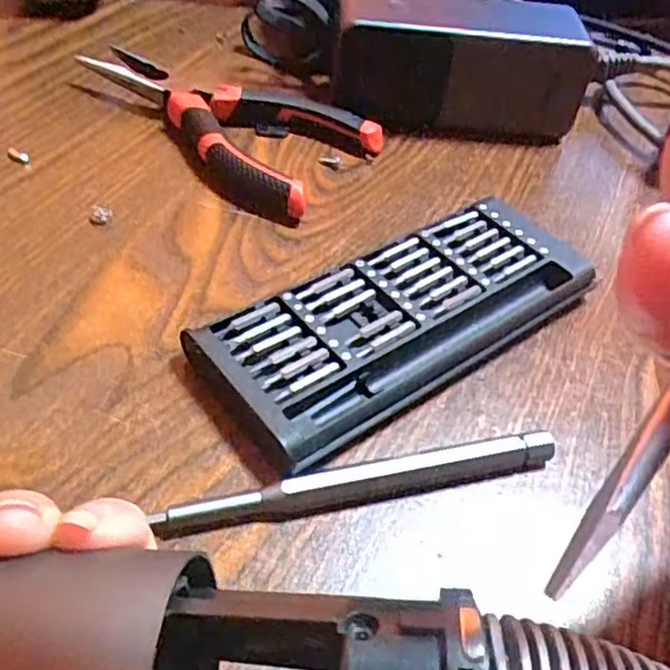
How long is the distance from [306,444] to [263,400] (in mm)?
19

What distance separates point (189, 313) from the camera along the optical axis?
0.26m

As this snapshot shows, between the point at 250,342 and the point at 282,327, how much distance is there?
13 mm

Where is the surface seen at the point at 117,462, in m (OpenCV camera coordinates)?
(-0.068, 0.040, 0.217)

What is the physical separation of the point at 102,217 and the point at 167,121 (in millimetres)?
78

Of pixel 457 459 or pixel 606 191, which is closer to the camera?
pixel 457 459

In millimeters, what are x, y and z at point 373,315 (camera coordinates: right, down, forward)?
(14, -7, 256)

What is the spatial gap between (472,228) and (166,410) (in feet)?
0.49

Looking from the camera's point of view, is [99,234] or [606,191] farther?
[606,191]

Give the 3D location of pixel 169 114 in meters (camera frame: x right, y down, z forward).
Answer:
(-0.081, -0.108, 0.341)

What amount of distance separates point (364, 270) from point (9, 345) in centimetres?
13.1

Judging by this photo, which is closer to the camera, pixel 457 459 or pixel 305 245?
pixel 457 459

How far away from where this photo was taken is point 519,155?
36.1cm

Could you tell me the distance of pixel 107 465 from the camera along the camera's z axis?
0.21 metres

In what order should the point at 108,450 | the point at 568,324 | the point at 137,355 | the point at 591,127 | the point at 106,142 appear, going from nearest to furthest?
the point at 108,450
the point at 137,355
the point at 568,324
the point at 106,142
the point at 591,127

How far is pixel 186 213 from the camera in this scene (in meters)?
0.30

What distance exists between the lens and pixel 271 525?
20.8 centimetres

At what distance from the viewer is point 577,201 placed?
343 mm

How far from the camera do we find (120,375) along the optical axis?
23.9 centimetres

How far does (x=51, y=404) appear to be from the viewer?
22.8 cm

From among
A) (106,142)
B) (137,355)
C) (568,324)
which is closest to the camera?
(137,355)

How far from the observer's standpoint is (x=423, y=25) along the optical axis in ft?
1.07

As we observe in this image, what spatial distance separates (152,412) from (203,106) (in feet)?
0.55
